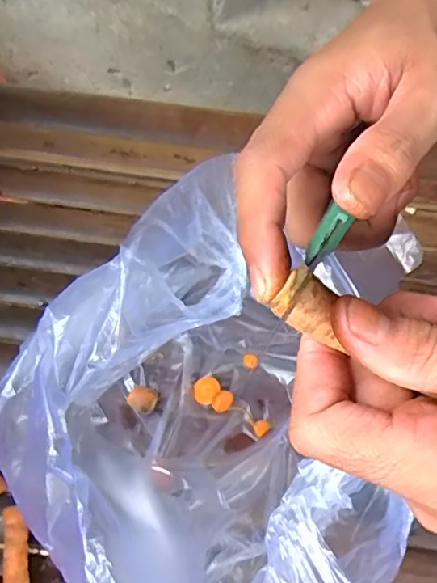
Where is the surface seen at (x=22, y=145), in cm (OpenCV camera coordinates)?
(-16.2, -12.1, 45.4)

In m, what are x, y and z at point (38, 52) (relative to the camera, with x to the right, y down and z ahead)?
(-0.336, -0.448, 1.027)

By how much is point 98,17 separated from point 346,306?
939 mm

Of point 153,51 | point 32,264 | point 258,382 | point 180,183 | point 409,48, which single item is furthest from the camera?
point 153,51

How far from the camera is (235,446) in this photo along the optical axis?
36.0 cm

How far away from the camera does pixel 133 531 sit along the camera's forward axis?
1.018 ft

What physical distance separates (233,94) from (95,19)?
267 millimetres

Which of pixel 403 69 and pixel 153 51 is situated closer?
pixel 403 69

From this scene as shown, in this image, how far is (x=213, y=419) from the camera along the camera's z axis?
36.8cm

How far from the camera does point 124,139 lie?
460mm

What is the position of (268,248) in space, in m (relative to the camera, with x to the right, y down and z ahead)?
(0.015, -0.013, 0.164)

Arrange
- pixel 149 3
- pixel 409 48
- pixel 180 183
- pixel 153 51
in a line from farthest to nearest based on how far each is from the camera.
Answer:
pixel 153 51
pixel 149 3
pixel 180 183
pixel 409 48

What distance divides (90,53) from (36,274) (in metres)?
0.735

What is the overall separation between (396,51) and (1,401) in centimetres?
25.5

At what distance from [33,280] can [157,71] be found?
722 mm

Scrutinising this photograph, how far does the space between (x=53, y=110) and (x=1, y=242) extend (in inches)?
5.26

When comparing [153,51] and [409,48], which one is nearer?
[409,48]

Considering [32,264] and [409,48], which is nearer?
[409,48]

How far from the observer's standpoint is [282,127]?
17.5 centimetres

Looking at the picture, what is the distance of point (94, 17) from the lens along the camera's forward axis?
930 mm

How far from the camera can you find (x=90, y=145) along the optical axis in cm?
45.6

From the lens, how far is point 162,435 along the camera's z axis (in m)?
0.353

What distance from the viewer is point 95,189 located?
44.6cm
